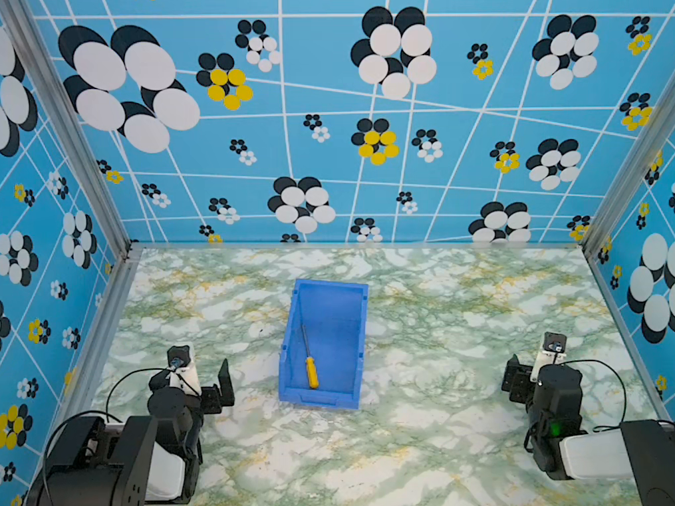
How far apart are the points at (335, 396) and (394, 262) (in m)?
0.420
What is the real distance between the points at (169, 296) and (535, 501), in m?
0.849
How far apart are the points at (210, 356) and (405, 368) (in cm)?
40.9
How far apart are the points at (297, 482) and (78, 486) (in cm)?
46.4
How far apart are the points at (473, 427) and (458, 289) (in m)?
0.339
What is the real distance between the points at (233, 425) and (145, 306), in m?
0.369
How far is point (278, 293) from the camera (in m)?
1.136
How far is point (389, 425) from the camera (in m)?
0.929
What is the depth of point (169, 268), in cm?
118.7
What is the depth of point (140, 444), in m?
0.505
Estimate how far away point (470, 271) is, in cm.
117.5
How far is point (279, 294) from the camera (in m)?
1.133
